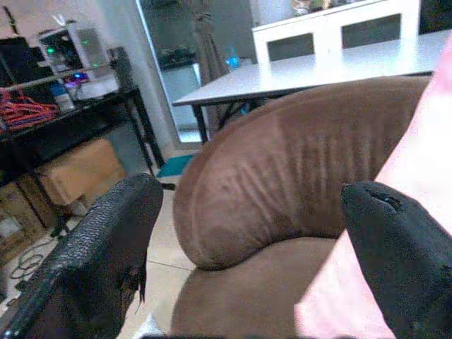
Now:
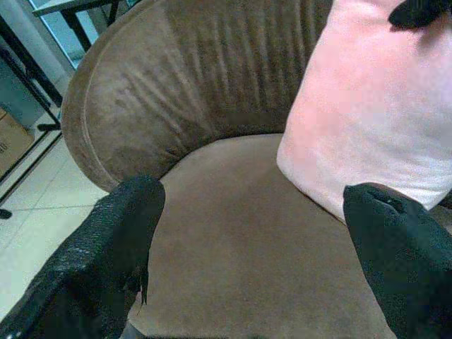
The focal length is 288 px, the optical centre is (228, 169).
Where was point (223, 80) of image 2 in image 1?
[321, 184]
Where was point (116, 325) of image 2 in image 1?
on the gripper
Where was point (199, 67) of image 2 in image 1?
[300, 169]
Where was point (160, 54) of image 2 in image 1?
[268, 153]
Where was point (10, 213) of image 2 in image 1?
hidden
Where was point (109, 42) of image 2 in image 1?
[227, 137]
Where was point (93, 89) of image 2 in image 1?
[207, 173]
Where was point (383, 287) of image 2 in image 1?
on the gripper
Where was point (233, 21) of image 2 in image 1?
[339, 136]
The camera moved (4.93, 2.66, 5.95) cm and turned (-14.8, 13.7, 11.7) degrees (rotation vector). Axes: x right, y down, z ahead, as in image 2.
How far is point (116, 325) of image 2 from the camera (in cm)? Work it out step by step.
Match in image 1: it moves with the camera, so can't triangulate
Estimated depth ≈ 6.9 cm
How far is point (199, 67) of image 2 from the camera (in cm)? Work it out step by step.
Match in image 1: (300, 169)
Lens distortion: small
Corrected for the turn = (300, 169) rotated by (14.8, -13.7, -11.7) degrees = (222, 86)
Parallax in x = 222 − 199 = 23 px
Pixels from centre = 222 − 228 = -6 px
Depth = (focal length × move right − pixels from centre × move ahead) ÷ parallax = (288 × 4.93 − (-6) × 5.95) ÷ 23 = (1419.84 − (-35.7)) ÷ 23 = 1455.54 ÷ 23 = 63.3 cm
